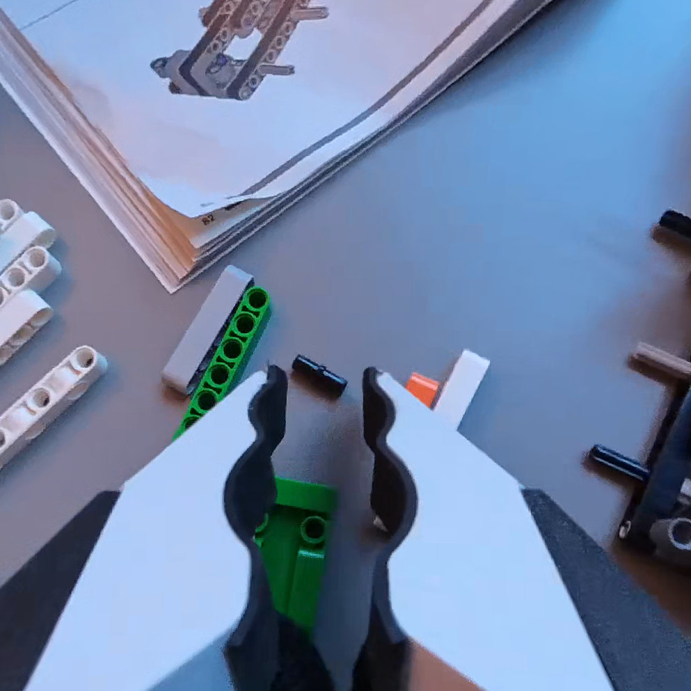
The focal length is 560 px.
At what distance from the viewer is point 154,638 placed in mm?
65

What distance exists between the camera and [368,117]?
18.3 centimetres

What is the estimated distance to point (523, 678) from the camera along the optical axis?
0.201ft

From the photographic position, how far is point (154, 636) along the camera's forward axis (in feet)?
0.214

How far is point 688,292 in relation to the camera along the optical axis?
0.172 meters

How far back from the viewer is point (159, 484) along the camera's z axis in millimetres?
93

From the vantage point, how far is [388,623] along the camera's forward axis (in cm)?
6.8

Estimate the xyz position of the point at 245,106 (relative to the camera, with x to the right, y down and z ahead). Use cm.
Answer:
(-3.1, -7.0, 18.3)

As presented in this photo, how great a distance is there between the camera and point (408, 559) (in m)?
0.079

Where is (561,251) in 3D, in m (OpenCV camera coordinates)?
(0.064, -0.026, 0.175)

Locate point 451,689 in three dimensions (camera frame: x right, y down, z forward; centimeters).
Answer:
(1.3, 4.1, 6.1)

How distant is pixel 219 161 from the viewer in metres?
0.175
